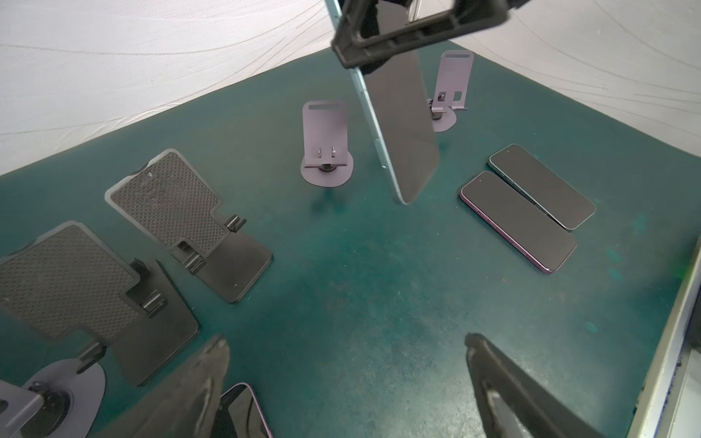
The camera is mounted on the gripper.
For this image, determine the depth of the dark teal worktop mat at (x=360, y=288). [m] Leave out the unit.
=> 0.291
